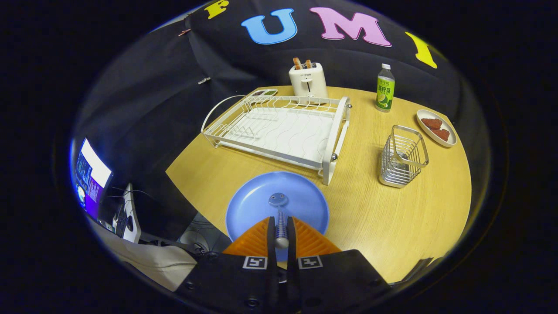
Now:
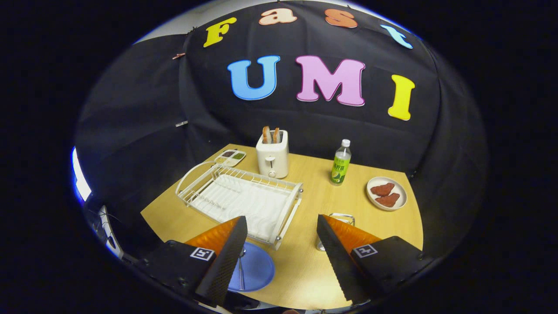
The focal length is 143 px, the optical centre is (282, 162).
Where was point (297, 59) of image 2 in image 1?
[311, 9]
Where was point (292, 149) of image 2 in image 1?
[328, 85]
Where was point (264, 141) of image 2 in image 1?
[297, 68]
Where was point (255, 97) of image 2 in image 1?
[278, 41]
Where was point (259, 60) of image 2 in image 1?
[272, 13]
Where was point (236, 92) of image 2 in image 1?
[257, 40]
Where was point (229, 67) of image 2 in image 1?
[243, 24]
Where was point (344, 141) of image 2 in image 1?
[384, 64]
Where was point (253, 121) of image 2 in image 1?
[281, 62]
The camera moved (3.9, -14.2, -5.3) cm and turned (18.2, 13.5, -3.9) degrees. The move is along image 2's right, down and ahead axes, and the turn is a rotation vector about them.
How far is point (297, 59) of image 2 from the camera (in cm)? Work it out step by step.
Same point in image 1: (311, 9)
Lens distortion: too large to triangulate
Estimated depth ≈ 51.6 cm
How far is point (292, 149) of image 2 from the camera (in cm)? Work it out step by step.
Same point in image 1: (328, 85)
Lens distortion: too large to triangulate
Estimated depth ≈ 83.3 cm
